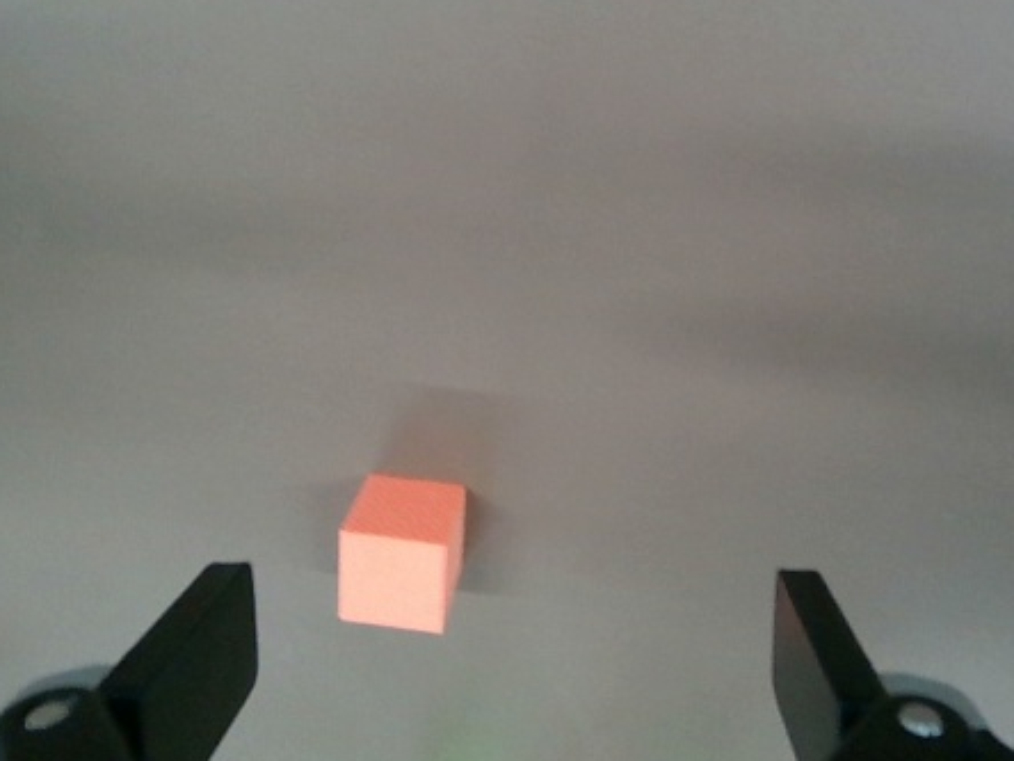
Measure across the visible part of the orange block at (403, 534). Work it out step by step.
Physical size ≈ 8.4 cm
Opposite edges: (390, 626), (411, 479)
Size in pixels = √((411 - 390)² + (626 - 479)²) = 148 px
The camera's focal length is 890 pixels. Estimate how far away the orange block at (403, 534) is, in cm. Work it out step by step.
Distance = focal length × physical size / size in pixels = 890 × 8.4 / 148 = 50.5 cm
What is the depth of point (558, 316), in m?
0.501
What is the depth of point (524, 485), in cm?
54.2
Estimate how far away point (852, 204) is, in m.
0.468
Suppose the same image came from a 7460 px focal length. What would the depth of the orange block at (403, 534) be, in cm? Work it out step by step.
Distance = focal length × physical size / size in pixels = 7460 × 8.4 / 148 = 423.4 cm
